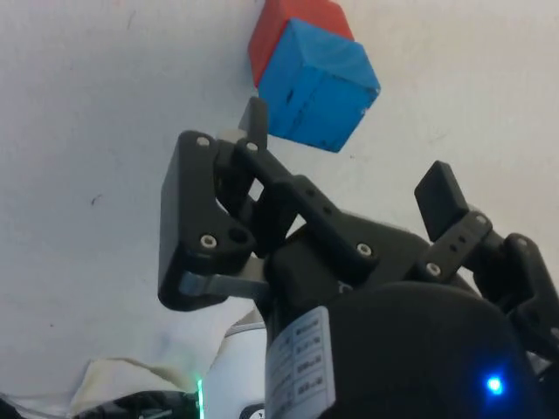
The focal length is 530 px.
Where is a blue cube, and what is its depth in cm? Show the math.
Pixel: (318, 82)
Edges: (297, 142), (340, 37)
Size in the image = sqrt((340 - 297)^2 + (142 - 37)^2) = 113 px
True size: about 6.5 cm
Distance from the camera = focal length * true size / size in the image = 530 * 6.5 / 113 = 30.5 cm
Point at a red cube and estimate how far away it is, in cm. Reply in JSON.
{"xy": [272, 28], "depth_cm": 32.4}
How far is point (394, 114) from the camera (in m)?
0.431
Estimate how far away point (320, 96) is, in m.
0.289
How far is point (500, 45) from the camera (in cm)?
39.6
